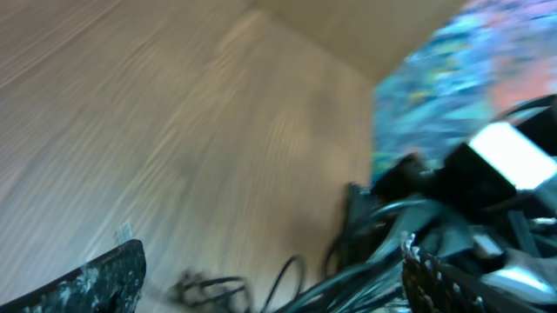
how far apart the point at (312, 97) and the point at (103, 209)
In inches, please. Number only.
19.3
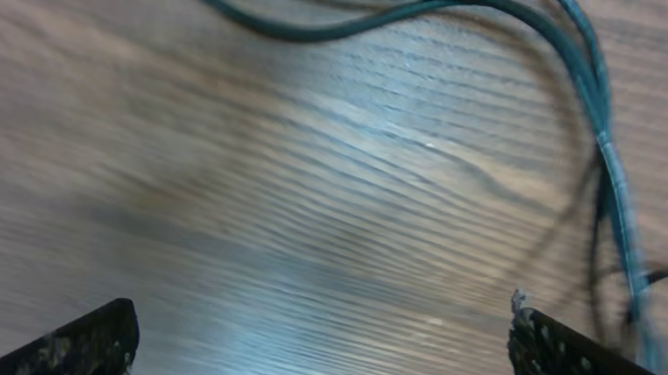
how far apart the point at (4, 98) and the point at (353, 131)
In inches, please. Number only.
5.5
